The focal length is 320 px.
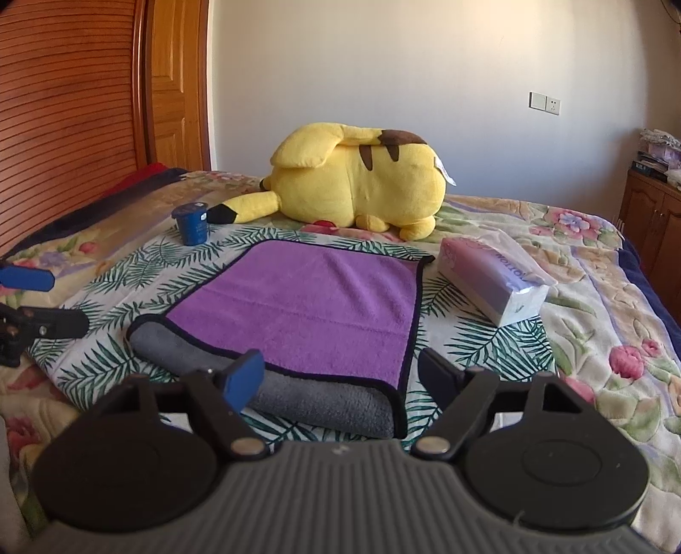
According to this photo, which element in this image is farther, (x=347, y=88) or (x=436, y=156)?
(x=347, y=88)

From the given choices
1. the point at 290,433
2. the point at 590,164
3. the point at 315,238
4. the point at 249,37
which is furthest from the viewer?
the point at 249,37

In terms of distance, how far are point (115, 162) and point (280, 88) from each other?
43.12 inches

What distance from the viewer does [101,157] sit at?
0.646 meters

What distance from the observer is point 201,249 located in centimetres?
50.4

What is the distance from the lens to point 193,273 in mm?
435

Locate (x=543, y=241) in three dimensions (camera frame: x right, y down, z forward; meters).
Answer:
(0.467, -0.090, 0.624)

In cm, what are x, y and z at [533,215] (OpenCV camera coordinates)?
(52.4, -17.7, 74.0)

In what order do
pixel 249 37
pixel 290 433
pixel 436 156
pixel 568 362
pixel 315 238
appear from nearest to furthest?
pixel 290 433 < pixel 568 362 < pixel 315 238 < pixel 436 156 < pixel 249 37

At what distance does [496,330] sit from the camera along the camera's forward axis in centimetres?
34.4

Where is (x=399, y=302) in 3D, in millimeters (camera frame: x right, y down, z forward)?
(68, 27, 377)

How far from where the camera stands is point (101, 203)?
625 mm

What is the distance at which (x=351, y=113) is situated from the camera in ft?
4.769

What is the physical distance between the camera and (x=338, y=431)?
23.0 centimetres

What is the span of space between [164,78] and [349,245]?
154.6 cm

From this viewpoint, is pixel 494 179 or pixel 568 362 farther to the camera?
pixel 494 179

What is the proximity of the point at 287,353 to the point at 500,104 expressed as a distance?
4.978 ft

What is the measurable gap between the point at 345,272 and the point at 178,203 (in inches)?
20.97

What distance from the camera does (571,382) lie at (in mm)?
282

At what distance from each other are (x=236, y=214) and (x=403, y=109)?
1.165m

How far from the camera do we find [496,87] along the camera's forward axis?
1169 mm

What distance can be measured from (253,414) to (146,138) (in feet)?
3.080

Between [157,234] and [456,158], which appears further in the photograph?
[456,158]
